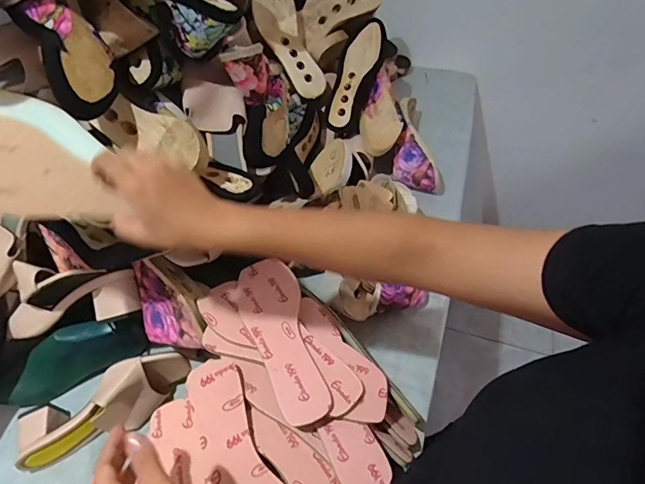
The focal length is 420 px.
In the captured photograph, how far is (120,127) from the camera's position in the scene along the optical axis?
53.2 centimetres

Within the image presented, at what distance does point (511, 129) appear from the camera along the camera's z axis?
3.988ft

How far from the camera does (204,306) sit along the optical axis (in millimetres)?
568

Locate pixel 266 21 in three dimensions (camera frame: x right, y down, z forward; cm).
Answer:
(-11.0, -43.0, 80.1)

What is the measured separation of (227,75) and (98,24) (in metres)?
0.172

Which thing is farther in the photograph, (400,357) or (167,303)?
(400,357)

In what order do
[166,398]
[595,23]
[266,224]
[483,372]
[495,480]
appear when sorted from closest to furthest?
[266,224] → [495,480] → [166,398] → [595,23] → [483,372]

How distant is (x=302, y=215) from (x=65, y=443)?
1.494ft

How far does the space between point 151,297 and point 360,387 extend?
0.297 meters

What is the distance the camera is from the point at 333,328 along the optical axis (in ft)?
1.848

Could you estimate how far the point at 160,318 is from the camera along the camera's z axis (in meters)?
0.563

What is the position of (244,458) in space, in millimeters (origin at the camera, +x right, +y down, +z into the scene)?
(-83, 231, 457)

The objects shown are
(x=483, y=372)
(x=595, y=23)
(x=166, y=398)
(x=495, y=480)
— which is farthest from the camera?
(x=483, y=372)

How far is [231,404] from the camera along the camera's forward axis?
48.3 cm

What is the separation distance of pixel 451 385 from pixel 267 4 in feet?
3.488

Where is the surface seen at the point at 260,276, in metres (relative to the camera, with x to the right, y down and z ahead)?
(-0.086, 0.048, 0.589)

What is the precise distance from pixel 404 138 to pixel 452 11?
295 millimetres

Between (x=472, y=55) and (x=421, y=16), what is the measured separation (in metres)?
0.155

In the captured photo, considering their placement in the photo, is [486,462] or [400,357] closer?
[486,462]

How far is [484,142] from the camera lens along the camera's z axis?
48.82 inches

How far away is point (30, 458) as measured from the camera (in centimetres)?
54.2

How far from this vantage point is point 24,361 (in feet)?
1.992

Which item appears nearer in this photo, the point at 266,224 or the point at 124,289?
the point at 266,224
